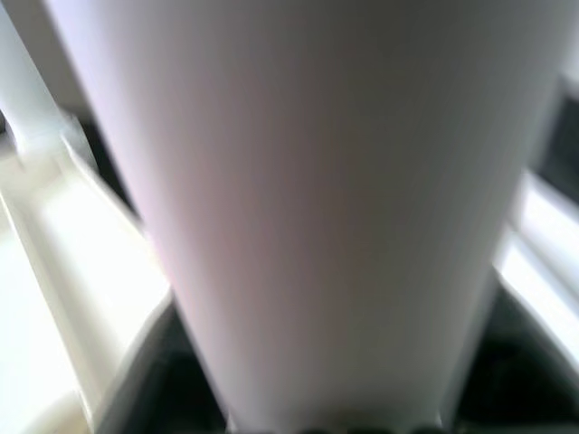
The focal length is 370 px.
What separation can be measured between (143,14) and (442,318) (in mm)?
60

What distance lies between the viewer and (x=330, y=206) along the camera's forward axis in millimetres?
46

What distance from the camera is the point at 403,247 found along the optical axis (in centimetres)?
5.1

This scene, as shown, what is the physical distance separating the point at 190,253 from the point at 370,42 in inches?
1.53

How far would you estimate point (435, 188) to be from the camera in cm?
4.7

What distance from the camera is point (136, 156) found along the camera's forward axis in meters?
0.05

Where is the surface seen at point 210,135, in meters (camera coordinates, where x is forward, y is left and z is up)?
(0.042, 0.009, 0.009)

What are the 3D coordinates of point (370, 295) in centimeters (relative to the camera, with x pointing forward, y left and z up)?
(5.5, -1.2, -1.2)

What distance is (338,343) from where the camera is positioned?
60 millimetres

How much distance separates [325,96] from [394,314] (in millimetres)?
36

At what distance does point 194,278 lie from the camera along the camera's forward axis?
0.06 m

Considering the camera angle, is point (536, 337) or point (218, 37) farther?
point (536, 337)

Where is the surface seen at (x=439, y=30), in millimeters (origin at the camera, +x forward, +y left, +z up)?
(37, -15, 19)

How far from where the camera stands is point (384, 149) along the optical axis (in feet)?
0.14

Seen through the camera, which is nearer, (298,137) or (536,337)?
(298,137)

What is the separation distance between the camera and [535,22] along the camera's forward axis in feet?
0.13

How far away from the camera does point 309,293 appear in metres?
0.05

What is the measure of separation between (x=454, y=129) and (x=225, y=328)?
0.05m
